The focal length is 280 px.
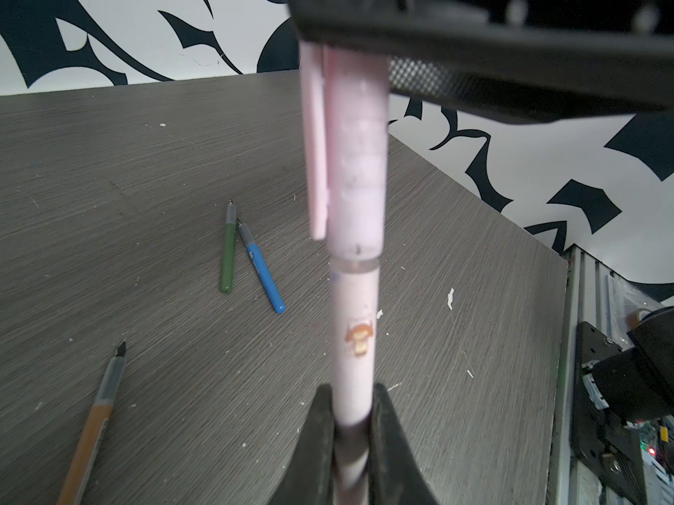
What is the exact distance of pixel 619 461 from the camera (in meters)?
0.287

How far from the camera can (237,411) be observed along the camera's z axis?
0.228 meters

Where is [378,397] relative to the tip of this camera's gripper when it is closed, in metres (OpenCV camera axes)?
(0.009, -0.007, -0.011)

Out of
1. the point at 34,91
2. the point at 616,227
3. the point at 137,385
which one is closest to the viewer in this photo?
the point at 137,385

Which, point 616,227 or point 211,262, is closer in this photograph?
point 211,262

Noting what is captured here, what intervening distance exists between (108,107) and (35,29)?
10.7 cm

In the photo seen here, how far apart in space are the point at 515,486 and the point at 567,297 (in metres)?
0.330

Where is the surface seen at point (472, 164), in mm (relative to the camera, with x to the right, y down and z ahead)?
(303, -183, 611)

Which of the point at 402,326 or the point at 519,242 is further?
the point at 519,242

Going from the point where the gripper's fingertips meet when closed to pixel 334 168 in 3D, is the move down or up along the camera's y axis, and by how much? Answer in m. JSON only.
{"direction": "up", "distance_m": 0.061}

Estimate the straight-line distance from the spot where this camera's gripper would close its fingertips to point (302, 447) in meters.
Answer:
0.030

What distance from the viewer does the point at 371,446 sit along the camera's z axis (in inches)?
2.91

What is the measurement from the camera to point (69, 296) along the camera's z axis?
0.242 metres

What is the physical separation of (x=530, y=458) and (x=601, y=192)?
47.3 centimetres

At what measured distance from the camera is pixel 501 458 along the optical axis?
26.8 cm

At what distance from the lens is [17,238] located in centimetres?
25.7

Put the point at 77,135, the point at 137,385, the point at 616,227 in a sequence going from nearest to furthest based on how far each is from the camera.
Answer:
the point at 137,385 < the point at 77,135 < the point at 616,227

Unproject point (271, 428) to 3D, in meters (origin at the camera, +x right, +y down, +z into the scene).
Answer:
(-0.050, 0.129, 0.228)

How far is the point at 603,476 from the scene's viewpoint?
28.0 centimetres

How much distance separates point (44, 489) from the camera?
17.7cm

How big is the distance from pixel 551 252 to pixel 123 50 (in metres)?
0.807

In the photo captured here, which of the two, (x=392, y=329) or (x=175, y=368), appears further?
(x=392, y=329)

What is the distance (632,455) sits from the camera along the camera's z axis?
29.4 centimetres

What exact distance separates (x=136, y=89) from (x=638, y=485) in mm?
788

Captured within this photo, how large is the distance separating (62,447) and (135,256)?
0.478 ft

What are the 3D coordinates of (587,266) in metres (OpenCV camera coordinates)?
(0.480, 0.024, 0.525)

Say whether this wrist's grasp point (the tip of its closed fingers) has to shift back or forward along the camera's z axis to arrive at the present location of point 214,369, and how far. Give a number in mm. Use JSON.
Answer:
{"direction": "forward", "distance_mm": 144}
